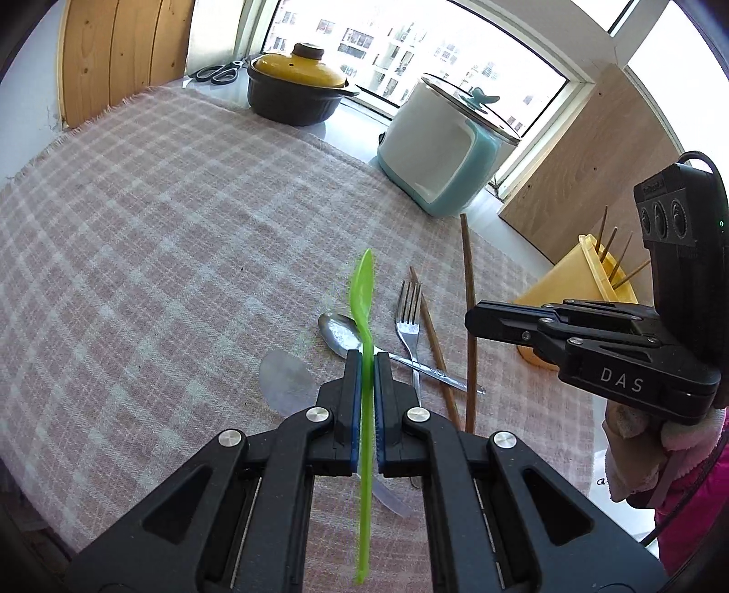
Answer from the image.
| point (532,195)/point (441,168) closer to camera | point (441,168) |
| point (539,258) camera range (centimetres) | 46.6 |
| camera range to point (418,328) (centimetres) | 25.3 |
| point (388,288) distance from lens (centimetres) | 26.6 |
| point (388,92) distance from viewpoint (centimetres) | 50.2 |
